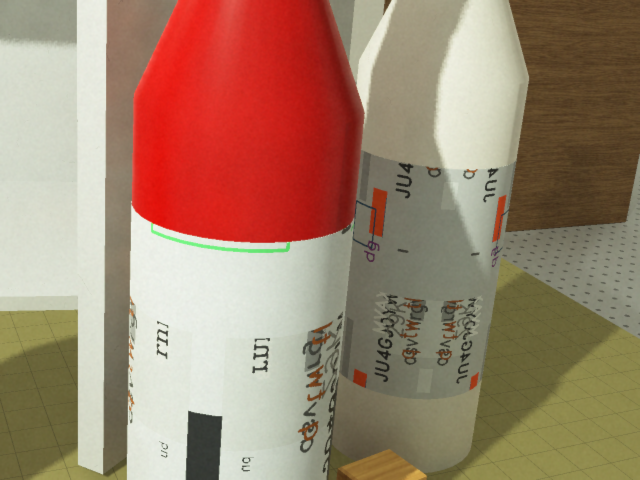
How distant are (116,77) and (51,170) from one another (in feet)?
1.529

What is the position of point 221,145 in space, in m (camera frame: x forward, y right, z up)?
(0.273, -0.029, 0.028)

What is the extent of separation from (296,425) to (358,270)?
122 millimetres

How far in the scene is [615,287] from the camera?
267.4 centimetres

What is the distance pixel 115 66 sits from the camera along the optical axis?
360mm

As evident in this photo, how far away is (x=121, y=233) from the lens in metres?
0.387

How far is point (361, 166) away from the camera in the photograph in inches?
16.19

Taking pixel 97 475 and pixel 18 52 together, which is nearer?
pixel 97 475

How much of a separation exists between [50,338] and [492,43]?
31.1 cm

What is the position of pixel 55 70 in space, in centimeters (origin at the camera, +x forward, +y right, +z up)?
(77.4, -22.1, 14.2)

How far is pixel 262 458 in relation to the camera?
31.0 centimetres

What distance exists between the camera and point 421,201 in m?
0.397

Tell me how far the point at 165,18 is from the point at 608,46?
2.853m

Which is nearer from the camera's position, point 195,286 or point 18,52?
point 195,286

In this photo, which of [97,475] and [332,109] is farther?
[97,475]

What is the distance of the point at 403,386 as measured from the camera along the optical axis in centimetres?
42.5

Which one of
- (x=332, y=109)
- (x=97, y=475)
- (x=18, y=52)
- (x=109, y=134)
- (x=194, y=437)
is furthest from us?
(x=18, y=52)

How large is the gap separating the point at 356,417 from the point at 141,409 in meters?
0.148

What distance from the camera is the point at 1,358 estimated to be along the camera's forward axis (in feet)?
1.688

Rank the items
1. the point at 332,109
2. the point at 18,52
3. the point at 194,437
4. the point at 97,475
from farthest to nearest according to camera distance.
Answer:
the point at 18,52 > the point at 97,475 > the point at 194,437 > the point at 332,109

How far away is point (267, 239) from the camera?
284mm

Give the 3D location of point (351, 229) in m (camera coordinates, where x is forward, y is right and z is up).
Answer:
(0.312, 0.011, 0.004)

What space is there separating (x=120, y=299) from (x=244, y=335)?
12.0 centimetres
